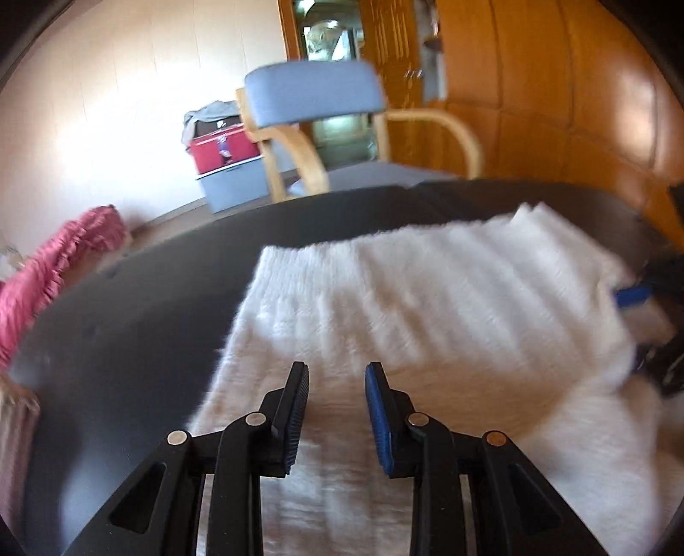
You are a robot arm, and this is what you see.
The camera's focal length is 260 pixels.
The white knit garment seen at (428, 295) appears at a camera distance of 0.19 m.
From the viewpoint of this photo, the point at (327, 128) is 2.93 m away.
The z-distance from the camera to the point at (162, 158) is 1.73 m.
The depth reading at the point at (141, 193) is 1.81 m.
